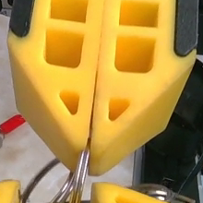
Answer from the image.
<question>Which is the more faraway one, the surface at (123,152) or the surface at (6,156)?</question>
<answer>surface at (6,156)</answer>
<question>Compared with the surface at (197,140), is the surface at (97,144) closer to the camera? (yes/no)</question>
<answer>yes</answer>
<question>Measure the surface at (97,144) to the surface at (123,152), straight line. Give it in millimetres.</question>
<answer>14</answer>
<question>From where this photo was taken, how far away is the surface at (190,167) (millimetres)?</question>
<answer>499</answer>
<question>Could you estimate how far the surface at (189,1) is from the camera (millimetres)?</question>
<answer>101</answer>
